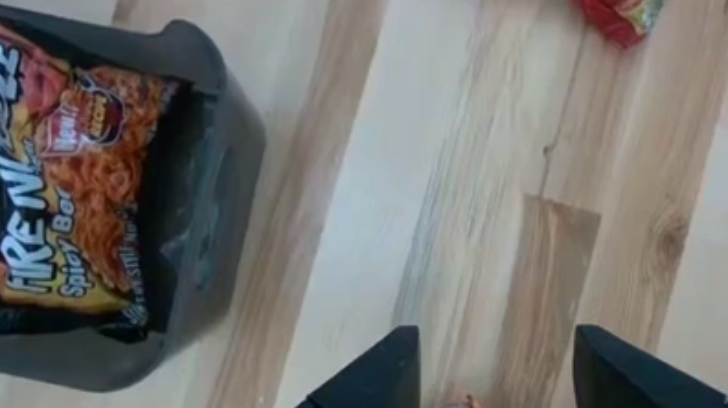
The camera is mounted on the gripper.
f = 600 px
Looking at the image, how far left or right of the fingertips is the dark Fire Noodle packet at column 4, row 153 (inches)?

Left: 6.8 inches

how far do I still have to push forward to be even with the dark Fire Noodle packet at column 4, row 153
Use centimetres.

12.0 centimetres

